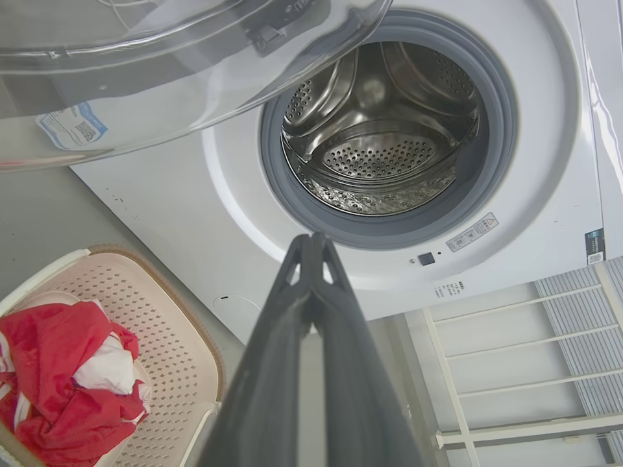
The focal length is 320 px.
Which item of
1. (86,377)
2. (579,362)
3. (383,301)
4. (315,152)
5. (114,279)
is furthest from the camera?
(579,362)

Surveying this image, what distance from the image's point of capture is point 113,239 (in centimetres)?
58.3

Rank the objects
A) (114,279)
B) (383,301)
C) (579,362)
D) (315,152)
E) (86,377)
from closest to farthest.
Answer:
(86,377) < (114,279) < (383,301) < (315,152) < (579,362)

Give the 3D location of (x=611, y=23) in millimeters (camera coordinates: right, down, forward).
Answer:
(315, -220, 305)

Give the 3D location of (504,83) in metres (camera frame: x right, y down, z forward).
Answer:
(0.231, -0.180, 0.368)

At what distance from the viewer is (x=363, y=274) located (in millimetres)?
580

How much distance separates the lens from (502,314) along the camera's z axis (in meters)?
1.76

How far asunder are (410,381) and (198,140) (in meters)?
1.95

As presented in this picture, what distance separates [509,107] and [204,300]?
0.63 metres

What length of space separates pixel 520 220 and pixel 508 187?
60mm

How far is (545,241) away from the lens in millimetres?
464

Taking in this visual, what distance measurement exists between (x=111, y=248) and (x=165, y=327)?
164mm

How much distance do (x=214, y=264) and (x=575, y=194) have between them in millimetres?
582

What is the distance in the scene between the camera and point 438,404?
187.7cm

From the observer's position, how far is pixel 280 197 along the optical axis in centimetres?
51.2

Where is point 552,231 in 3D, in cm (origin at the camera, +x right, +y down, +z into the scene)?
(35.1, -0.2, 45.4)

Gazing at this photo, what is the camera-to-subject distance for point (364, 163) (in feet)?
2.81

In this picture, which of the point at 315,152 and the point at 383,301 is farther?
the point at 315,152

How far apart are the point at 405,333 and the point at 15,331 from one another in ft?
6.37

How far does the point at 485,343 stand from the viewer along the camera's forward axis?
179.5cm

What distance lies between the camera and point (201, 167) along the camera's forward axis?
1.581 feet

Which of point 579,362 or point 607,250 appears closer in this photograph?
point 607,250

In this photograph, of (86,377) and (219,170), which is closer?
(86,377)
